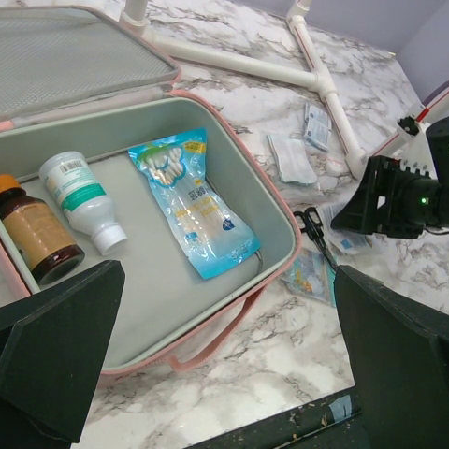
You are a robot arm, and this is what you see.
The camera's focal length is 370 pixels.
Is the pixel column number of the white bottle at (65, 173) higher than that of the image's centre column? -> no
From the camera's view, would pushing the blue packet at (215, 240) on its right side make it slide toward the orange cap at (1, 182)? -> yes
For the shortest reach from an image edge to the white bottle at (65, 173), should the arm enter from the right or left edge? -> left
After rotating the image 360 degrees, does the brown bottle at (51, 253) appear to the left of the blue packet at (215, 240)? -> yes
